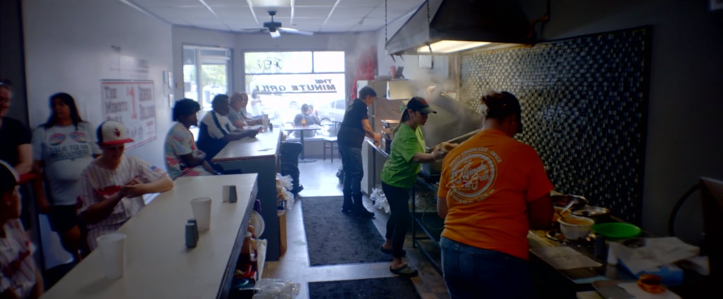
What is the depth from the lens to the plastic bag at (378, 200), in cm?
557.4
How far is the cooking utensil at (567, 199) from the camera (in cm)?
257.4
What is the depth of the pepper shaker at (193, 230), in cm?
184.1
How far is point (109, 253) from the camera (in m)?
1.54
